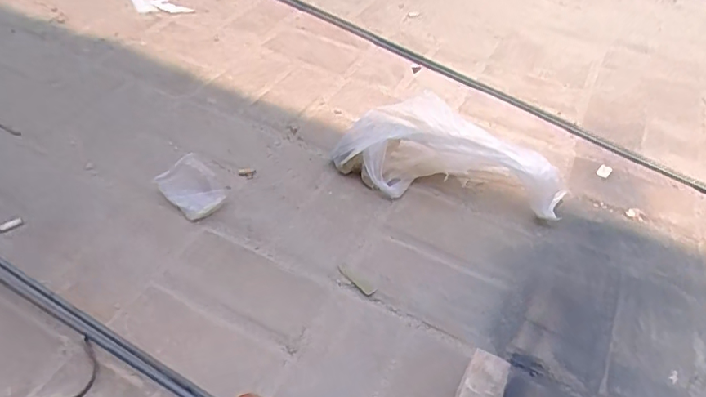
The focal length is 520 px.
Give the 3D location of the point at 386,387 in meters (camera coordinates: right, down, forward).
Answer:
(0.037, 0.212, 0.580)

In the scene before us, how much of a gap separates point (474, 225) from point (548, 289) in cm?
13.5

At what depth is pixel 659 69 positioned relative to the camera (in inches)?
42.70

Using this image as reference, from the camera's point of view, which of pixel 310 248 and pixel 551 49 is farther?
pixel 551 49

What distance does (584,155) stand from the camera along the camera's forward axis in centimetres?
86.4

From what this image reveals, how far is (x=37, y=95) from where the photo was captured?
96.7 cm

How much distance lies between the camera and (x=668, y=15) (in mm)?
1280

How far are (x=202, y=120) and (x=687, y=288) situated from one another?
2.618 ft

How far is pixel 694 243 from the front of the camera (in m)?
0.75

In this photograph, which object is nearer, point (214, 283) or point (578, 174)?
point (214, 283)

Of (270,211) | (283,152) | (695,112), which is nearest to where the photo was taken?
(270,211)

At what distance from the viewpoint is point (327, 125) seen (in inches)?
34.57

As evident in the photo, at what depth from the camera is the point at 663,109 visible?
0.98m

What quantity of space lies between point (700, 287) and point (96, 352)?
76.6 cm

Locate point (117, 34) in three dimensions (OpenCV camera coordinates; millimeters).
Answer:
(-516, -359, 1132)

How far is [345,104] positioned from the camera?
0.94 metres

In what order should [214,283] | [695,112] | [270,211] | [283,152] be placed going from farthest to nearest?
[695,112] > [283,152] > [270,211] > [214,283]

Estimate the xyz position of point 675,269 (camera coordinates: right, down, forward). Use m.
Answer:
(0.446, 0.099, 0.715)

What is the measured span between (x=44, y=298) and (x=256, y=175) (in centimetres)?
33.0

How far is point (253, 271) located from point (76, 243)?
25.1cm

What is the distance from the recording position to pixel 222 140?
2.810 feet

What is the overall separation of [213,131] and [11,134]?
0.34 m

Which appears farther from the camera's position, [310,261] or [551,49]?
[551,49]
